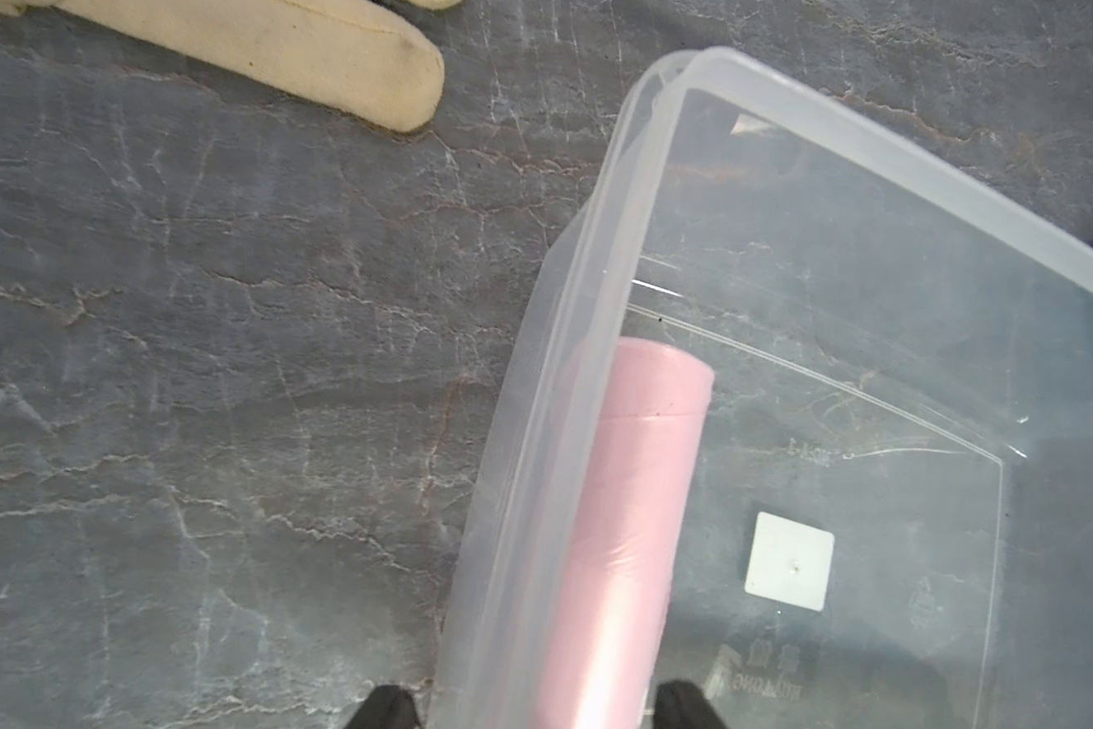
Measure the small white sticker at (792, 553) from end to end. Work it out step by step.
True size ≈ 3.1 cm
Opposite edges: (781, 601), (799, 523)
Size in pixels = √((799 - 781)² + (601 - 523)²) = 80 px
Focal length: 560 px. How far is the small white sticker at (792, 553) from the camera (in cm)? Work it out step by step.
Depth = focal length · true size / size in pixels = 560 · 3.1 / 80 = 21.7 cm
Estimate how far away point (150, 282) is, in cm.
16.1
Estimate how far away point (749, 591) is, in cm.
22.0
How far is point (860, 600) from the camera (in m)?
0.238
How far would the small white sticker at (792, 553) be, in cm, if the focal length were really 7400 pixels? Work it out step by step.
Depth = focal length · true size / size in pixels = 7400 · 3.1 / 80 = 286.8 cm
